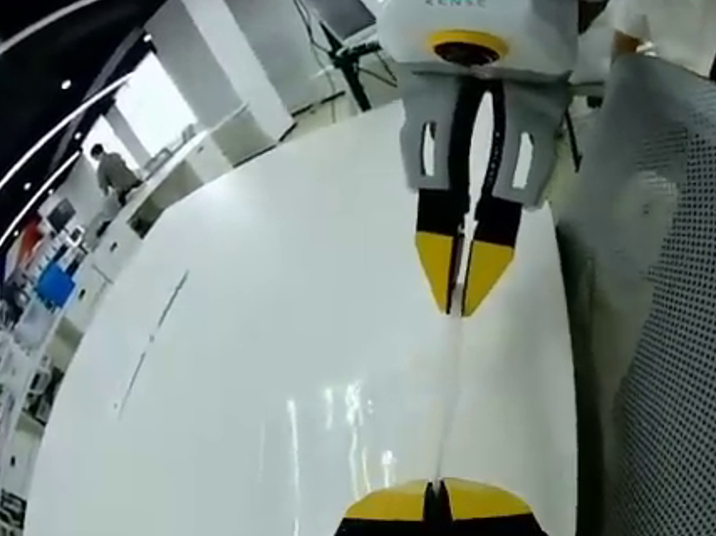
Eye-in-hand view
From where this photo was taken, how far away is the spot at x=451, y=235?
17.3cm.
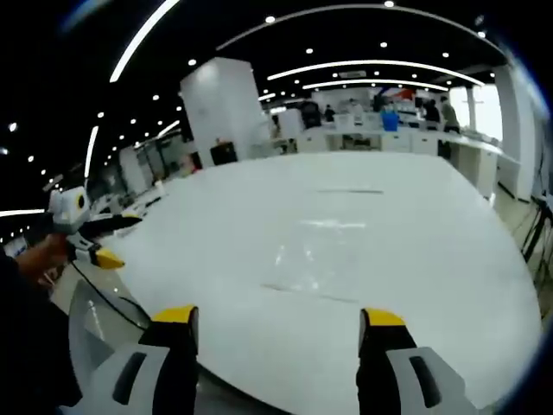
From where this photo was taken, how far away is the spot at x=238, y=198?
69.9cm.
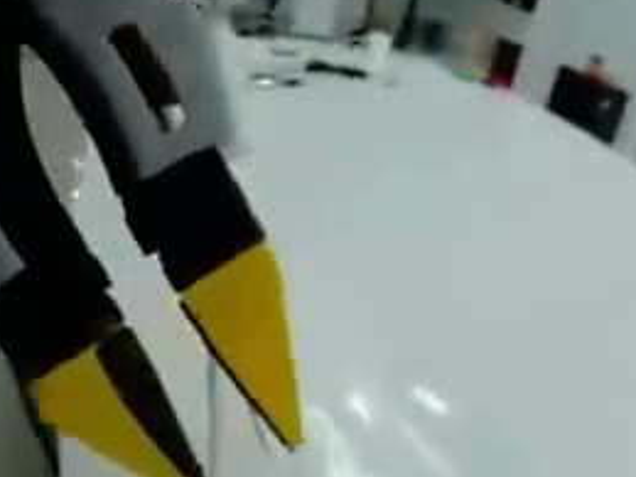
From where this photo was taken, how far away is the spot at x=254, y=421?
25.0cm.
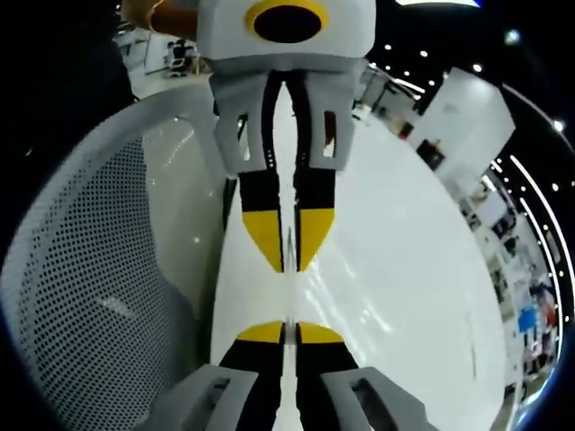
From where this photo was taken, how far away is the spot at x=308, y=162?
9.4cm.
